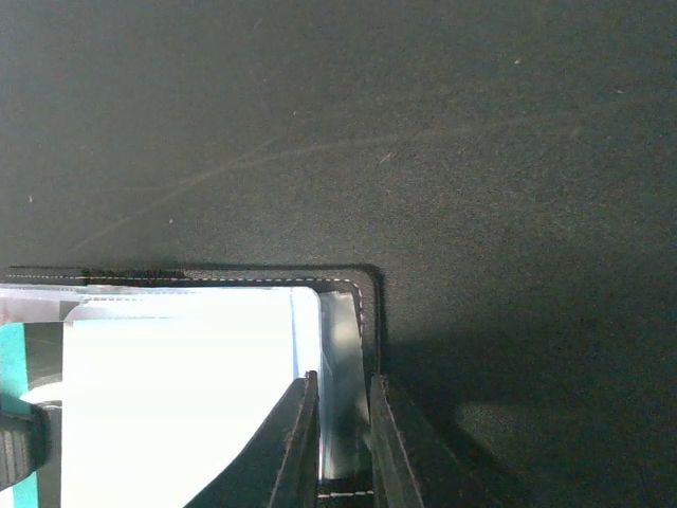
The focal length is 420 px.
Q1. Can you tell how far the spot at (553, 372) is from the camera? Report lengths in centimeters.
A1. 8.2 cm

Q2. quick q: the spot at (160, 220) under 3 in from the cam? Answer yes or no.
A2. No

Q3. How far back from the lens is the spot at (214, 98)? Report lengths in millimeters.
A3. 125 mm

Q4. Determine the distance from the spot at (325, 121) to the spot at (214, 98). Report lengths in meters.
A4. 0.040 m

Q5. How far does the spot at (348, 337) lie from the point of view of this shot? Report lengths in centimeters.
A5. 9.8 cm

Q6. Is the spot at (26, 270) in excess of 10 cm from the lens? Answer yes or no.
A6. Yes

